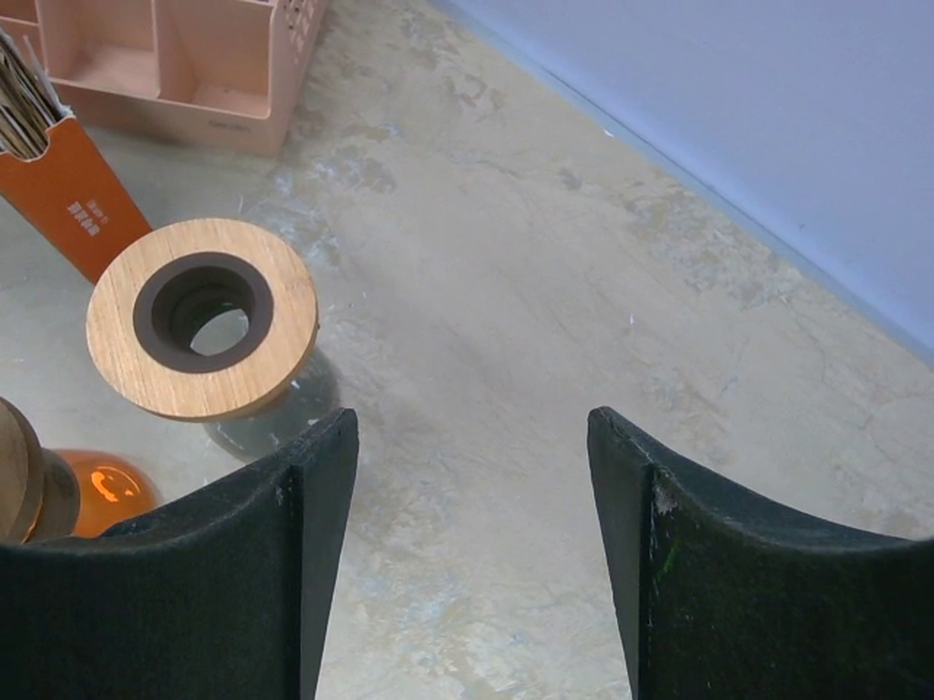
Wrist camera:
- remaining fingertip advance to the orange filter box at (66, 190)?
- Roughly 20.2 cm.
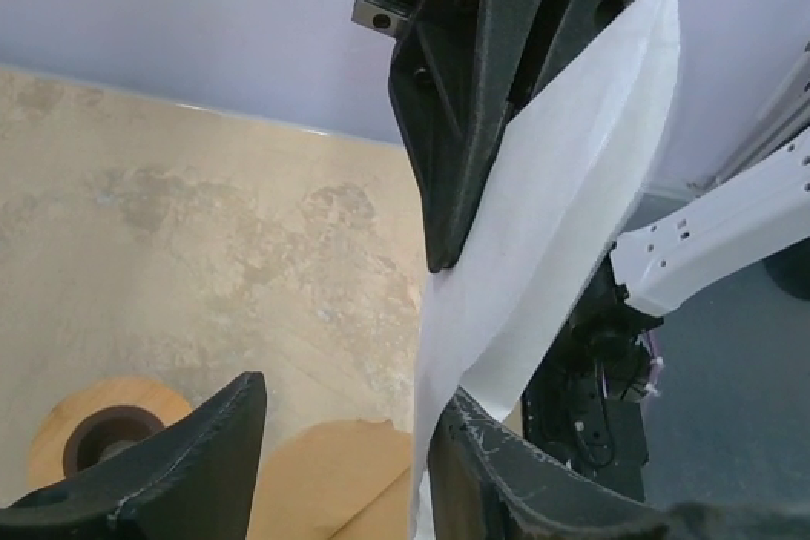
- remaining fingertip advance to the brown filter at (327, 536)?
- Roughly 2.3 cm.
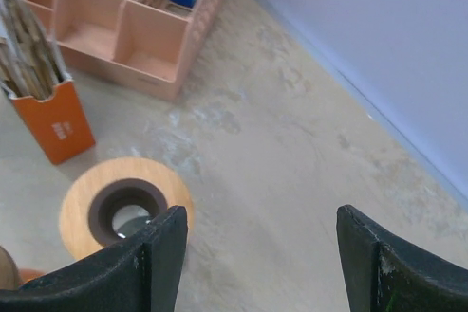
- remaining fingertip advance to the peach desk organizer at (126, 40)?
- Roughly 35.8 cm.
